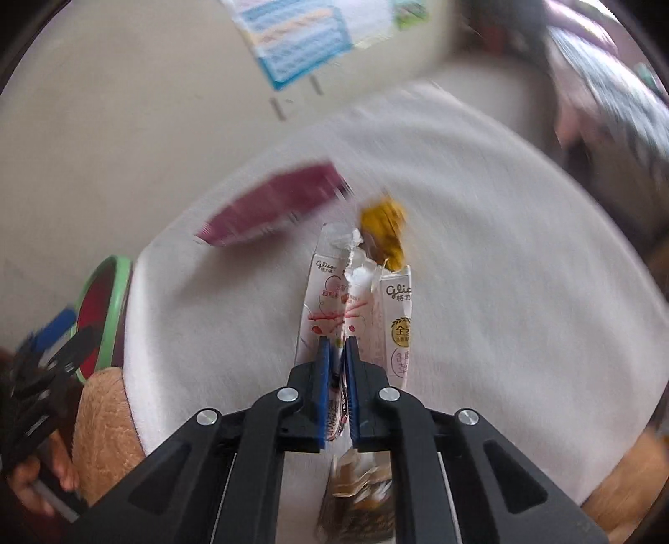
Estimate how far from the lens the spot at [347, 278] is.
5.3 in
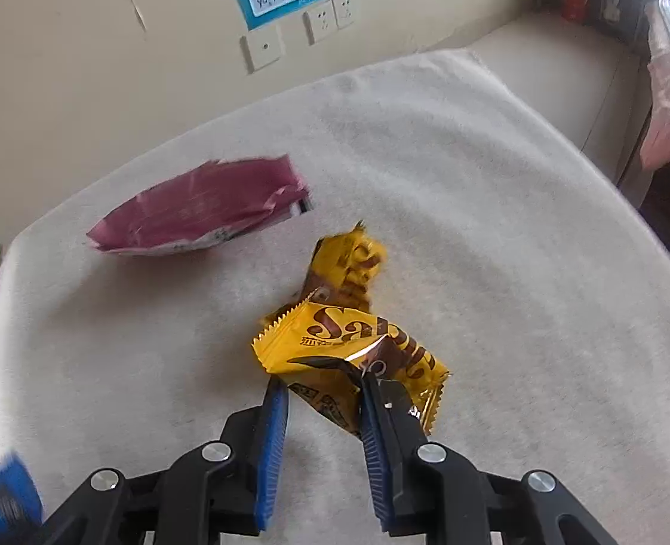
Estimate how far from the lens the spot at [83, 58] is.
15.9 in
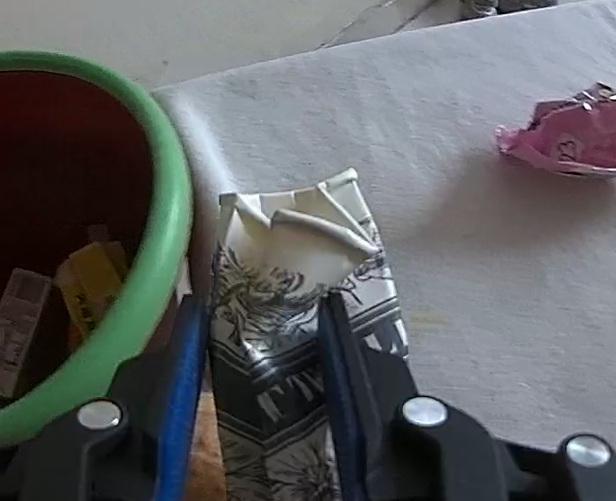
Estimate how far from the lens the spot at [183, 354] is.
3.8 in
